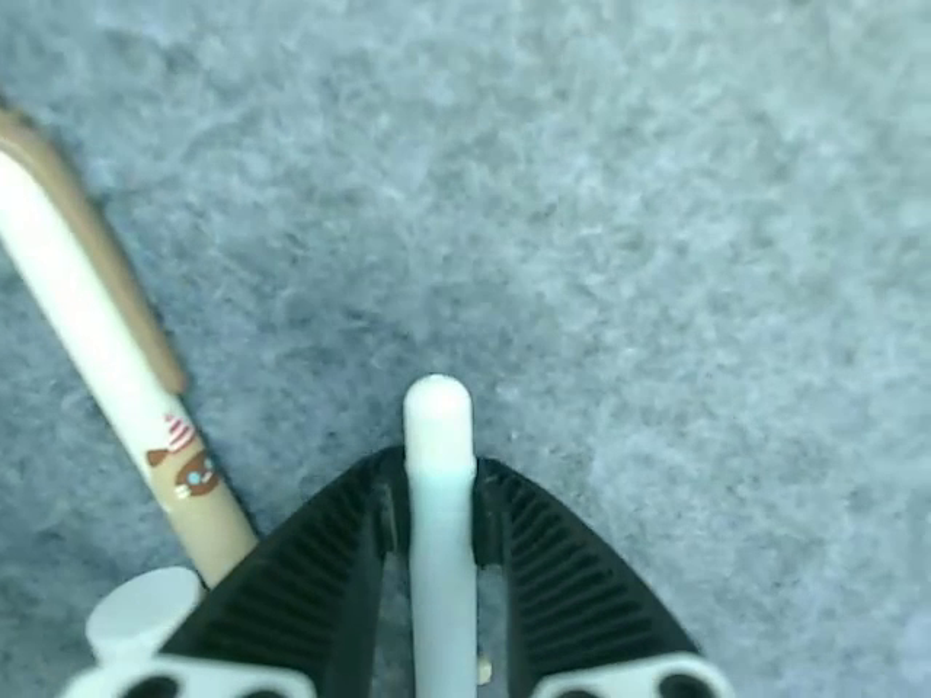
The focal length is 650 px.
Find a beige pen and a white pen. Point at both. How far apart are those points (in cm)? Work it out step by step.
Beige pen: at (109, 319), depth ≈ 10.0 cm
White pen: at (437, 435), depth ≈ 10.7 cm
Difference in the image plane ≈ 5.3 cm
Depth difference = 10.7 - 10.0 = 0.7 cm
Straight-line distance = √(difference in the image plane² + depth difference²) = √(5.3² + 0.7²) = 5.3 cm
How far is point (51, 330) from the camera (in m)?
0.108
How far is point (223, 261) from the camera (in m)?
0.103
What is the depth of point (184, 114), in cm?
9.5
